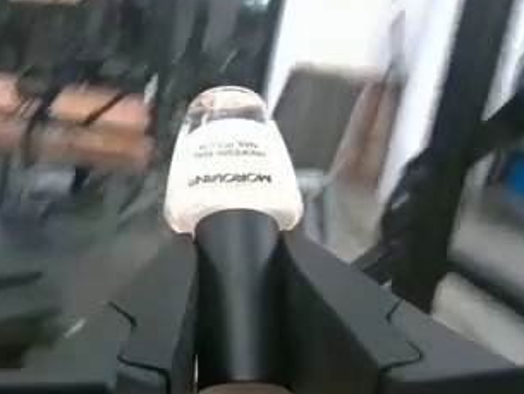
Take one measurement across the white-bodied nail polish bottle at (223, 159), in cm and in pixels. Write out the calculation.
True size: about 2.6 cm
Endpoints: (171, 160), (290, 158)
Size in pixels = sqrt((290 - 171)^2 + (160 - 158)^2) = 119 px
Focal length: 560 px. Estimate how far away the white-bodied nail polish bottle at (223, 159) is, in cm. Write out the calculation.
Distance = focal length * true size / size in pixels = 560 * 2.6 / 119 = 12.2 cm
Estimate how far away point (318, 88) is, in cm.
242.8
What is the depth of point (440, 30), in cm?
424.2
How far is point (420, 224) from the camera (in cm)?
48.5
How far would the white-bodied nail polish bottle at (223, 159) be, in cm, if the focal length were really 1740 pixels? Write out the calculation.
Distance = focal length * true size / size in pixels = 1740 * 2.6 / 119 = 38.0 cm
